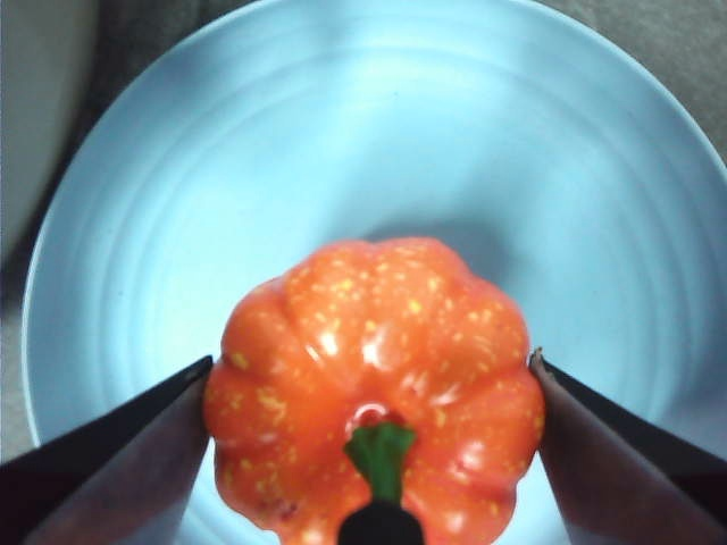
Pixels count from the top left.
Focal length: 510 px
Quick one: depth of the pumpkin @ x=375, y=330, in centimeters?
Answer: 10.5 centimeters
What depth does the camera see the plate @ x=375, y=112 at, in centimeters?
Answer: 16.3 centimeters
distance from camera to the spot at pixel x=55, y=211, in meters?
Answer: 0.146 meters
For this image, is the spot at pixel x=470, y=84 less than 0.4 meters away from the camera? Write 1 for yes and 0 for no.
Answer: 1
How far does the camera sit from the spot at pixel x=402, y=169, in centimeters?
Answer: 16.3 centimeters
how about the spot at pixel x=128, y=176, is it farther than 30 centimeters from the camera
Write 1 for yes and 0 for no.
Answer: 0
